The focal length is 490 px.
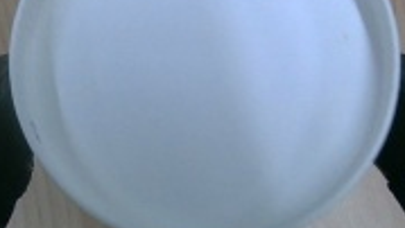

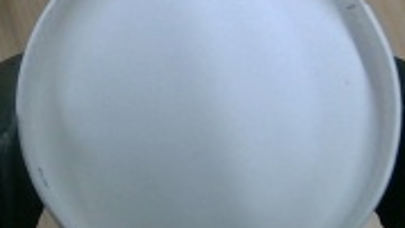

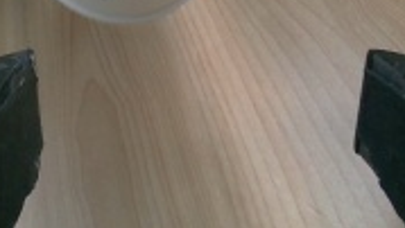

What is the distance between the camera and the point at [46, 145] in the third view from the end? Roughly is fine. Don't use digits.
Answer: Seventy-four millimetres.
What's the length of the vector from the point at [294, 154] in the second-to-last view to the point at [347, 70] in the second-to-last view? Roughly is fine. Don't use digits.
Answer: Sixteen millimetres.
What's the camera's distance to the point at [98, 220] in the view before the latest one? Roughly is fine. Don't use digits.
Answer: Seventy-seven millimetres.
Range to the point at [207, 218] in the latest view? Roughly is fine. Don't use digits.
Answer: Two hundred twelve millimetres.
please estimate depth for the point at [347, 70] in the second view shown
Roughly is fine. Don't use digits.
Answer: Eighty-one millimetres.
